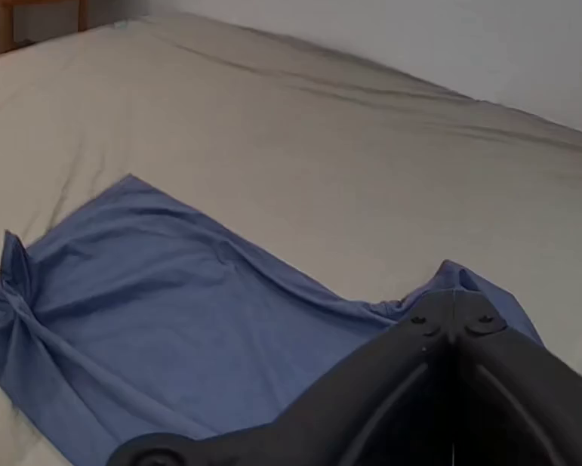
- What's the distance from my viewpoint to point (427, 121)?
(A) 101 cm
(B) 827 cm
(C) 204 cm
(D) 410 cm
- (A) 101 cm
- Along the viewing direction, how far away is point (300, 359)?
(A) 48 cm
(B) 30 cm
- (A) 48 cm
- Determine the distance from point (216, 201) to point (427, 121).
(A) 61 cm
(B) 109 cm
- (A) 61 cm
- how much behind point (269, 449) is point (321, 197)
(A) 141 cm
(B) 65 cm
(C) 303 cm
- (B) 65 cm
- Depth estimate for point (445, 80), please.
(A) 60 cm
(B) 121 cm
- (B) 121 cm
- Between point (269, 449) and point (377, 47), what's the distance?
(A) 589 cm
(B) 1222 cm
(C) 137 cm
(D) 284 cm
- (C) 137 cm
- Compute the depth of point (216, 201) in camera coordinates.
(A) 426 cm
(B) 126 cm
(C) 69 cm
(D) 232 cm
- (C) 69 cm
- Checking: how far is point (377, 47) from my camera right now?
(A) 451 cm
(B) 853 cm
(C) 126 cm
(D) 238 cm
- (C) 126 cm
